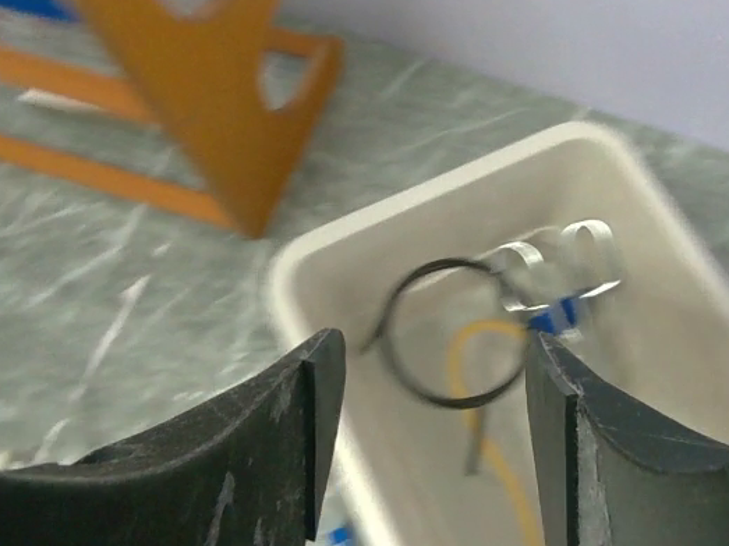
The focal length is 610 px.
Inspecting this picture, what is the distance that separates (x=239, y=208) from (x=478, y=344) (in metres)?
0.197

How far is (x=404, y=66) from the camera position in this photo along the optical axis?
53.5 cm

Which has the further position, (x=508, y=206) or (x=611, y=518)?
(x=508, y=206)

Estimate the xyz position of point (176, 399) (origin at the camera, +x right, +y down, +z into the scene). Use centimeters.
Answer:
(-13.0, 8.9, 45.3)

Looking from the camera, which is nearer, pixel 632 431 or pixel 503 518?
pixel 632 431

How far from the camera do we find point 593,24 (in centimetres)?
42.1

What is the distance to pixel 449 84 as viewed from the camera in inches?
20.63

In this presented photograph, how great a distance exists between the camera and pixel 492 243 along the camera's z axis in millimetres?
408

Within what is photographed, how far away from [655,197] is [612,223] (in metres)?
0.046

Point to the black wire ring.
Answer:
(448, 265)

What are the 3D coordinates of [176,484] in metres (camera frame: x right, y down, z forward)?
(-0.019, 0.022, 0.067)

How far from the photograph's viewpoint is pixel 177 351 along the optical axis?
18.33 inches

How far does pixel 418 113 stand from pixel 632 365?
0.892 ft

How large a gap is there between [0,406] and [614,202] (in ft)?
1.447

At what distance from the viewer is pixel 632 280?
35.8 centimetres

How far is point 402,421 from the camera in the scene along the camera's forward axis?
0.426 m

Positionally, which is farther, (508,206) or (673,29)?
(673,29)

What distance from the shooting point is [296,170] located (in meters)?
0.509
